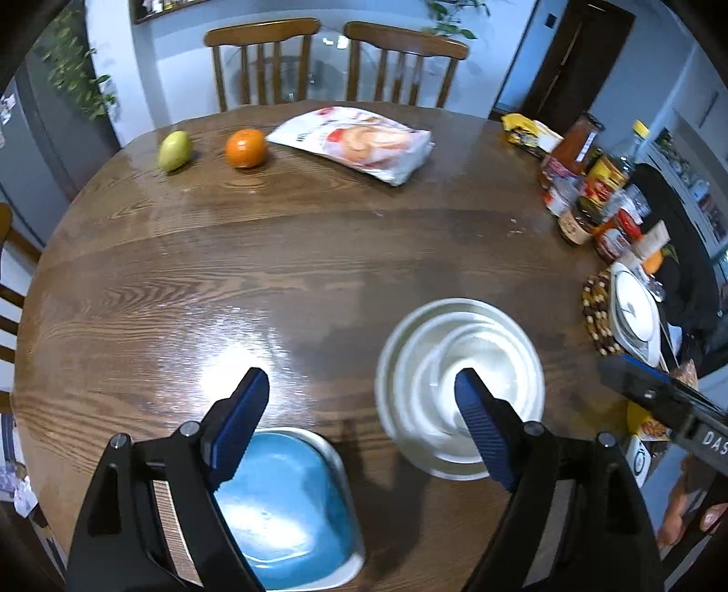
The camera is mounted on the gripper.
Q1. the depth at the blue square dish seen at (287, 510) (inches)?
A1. The camera is 6.4 inches from the blue square dish seen at (287, 510).

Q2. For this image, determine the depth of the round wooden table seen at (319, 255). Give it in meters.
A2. The round wooden table seen at (319, 255) sits about 0.291 meters away.

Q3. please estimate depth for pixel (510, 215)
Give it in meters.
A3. Depth: 0.371 meters.

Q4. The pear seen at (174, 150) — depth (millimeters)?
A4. It's roughly 298 millimeters from the lens.

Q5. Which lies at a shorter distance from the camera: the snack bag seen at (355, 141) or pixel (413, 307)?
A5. I'd say pixel (413, 307).

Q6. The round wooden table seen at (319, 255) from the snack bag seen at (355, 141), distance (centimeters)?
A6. Somewhere around 16.4 centimeters.

